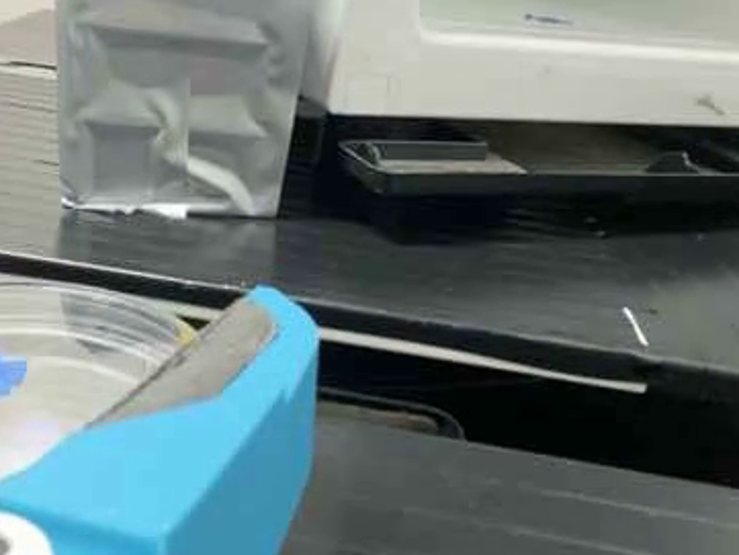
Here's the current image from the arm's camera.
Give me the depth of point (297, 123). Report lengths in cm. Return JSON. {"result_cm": 42.8}
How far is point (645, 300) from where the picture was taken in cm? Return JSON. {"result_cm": 33.7}
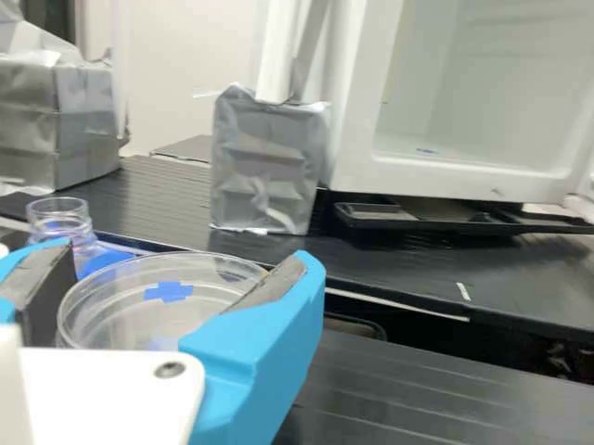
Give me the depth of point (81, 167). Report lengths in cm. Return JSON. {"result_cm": 41.2}
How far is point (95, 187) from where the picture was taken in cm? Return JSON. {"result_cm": 41.7}
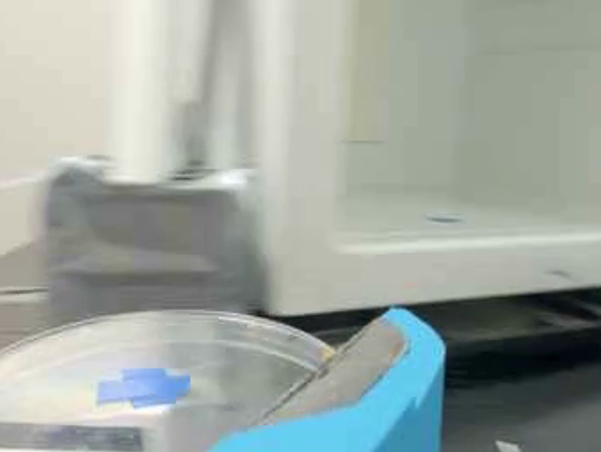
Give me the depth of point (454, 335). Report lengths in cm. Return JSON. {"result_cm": 43.1}
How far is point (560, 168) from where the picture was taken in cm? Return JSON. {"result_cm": 61.1}
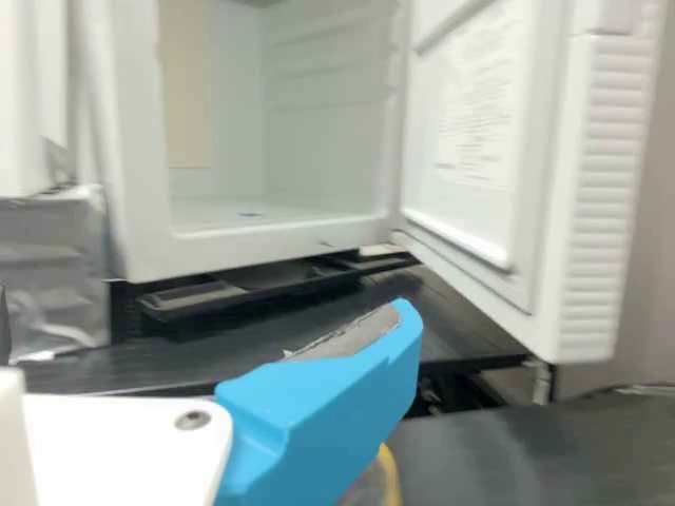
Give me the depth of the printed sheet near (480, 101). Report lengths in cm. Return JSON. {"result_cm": 33.5}
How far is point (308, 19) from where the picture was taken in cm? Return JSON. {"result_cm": 61.8}
